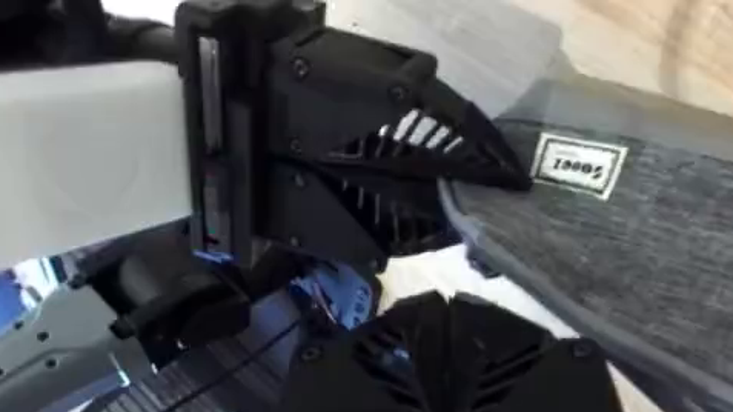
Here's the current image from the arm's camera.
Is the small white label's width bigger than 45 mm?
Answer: no
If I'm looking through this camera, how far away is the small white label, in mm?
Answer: 216 mm
